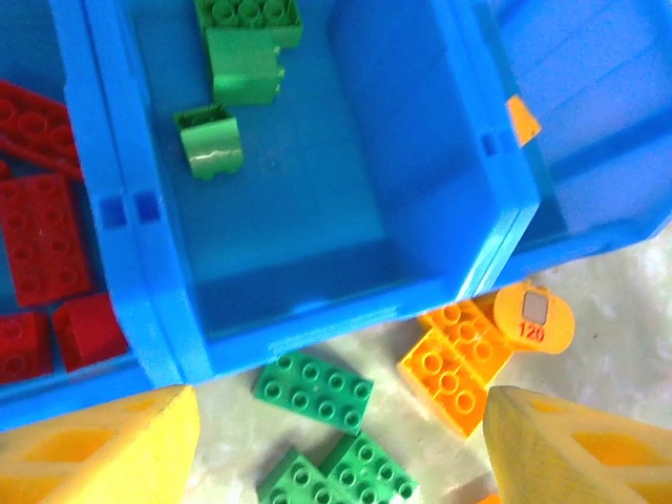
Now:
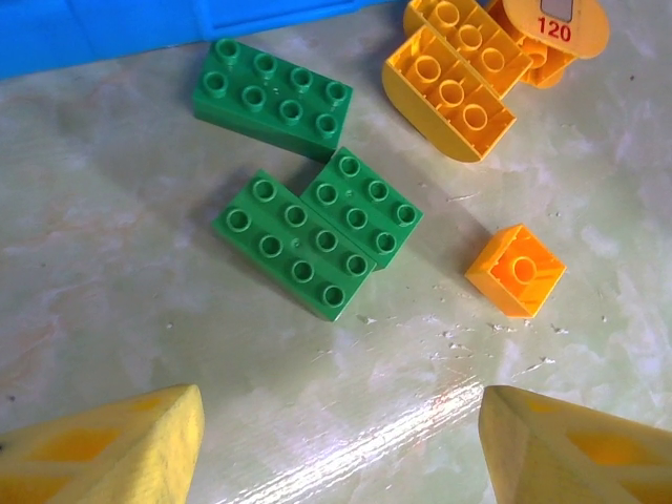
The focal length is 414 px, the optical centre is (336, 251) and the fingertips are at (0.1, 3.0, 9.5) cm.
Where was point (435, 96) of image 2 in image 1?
[436, 385]
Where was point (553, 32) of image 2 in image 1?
[531, 334]
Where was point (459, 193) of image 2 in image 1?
[449, 448]
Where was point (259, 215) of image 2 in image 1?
[296, 496]
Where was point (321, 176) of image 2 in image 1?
[344, 458]
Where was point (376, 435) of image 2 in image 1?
out of view
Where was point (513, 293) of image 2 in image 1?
out of view
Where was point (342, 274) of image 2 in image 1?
out of view
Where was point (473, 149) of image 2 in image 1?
[461, 431]
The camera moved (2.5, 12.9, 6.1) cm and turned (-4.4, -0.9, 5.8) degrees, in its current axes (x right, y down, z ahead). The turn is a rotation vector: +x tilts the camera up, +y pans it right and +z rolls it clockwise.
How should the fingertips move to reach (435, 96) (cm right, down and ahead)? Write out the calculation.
In image 1: (436, 385)
Lens distortion: small
Corrected for the turn = (436, 385) rotated by (4.4, 0.9, -5.8) degrees = (452, 340)
Disparity in y = 340 - 96 = 244 px
Pixels from centre = 340 - 251 = 89 px
Depth = (focal length * move down - pixels from centre * move ahead) / disparity = (414 * 12.9 - 89 * 6.1) / 244 = (5340.6 - 542.9) / 244 = 4797.7 / 244 = 19.7 cm
Right of the camera: about 4.8 cm
Down from the camera: about -7.5 cm
Offset = (right, down, depth) - fingertips = (4.8, -7.5, 19.7) - (0.1, 3.0, 9.5) = (4.7, -10.5, 10.2) cm
Between the fingers? no
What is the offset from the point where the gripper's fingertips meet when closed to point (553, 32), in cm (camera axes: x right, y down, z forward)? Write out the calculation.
In image 1: (531, 334)
Lens distortion: small
Corrected for the turn = (531, 334) rotated by (4.4, 0.9, -5.8) degrees = (543, 282)
Disparity in y = 282 - 32 = 250 px
Pixels from centre = 282 - 251 = 31 px
Depth = (focal length * move down - pixels from centre * move ahead) / disparity = (414 * 12.9 - 31 * 6.1) / 250 = (5340.6 - 189.1) / 250 = 5151.5 / 250 = 20.6 cm
Right of the camera: about 11.0 cm
Down from the camera: about -11.1 cm
Offset = (right, down, depth) - fingertips = (11.0, -11.1, 20.6) - (0.1, 3.0, 9.5) = (10.9, -14.1, 11.1) cm
Between the fingers? no
